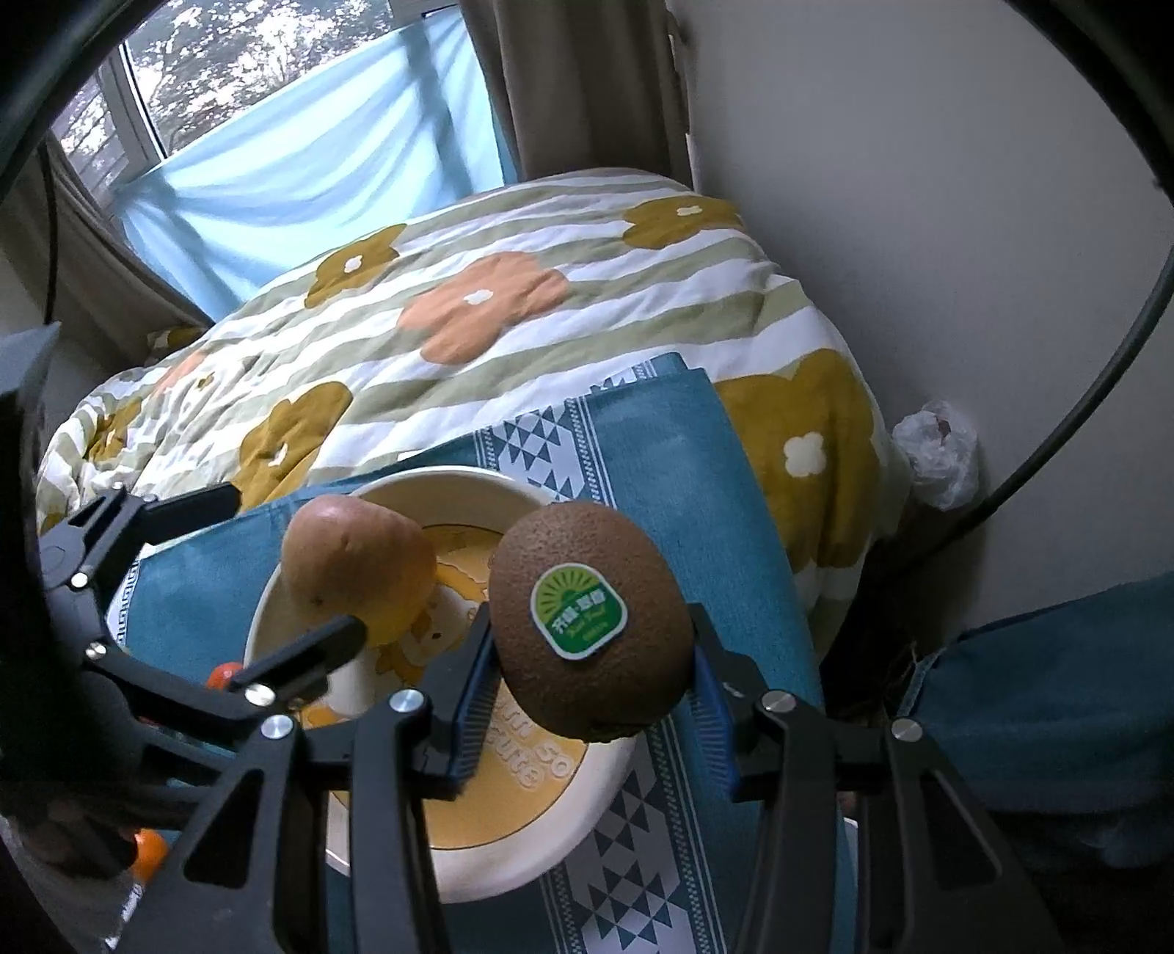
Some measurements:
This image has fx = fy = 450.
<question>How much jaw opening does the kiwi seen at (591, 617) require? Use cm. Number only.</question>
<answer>4.5</answer>
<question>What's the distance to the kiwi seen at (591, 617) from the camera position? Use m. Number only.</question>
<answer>0.094</answer>
